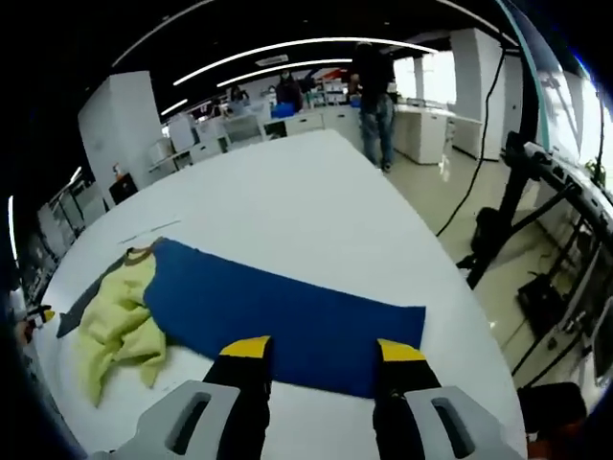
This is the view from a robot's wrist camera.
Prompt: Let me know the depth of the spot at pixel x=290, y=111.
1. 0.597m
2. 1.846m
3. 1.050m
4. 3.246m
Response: 2

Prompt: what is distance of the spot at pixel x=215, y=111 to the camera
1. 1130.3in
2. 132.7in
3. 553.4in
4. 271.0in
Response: 2

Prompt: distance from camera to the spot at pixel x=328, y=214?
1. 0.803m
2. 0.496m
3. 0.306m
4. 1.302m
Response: 3

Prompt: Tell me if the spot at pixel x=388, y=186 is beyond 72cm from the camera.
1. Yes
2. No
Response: 2

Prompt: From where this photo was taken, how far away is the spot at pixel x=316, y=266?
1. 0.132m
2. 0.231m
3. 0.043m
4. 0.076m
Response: 2

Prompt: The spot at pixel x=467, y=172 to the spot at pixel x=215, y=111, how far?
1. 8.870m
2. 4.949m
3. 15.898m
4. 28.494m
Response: 2

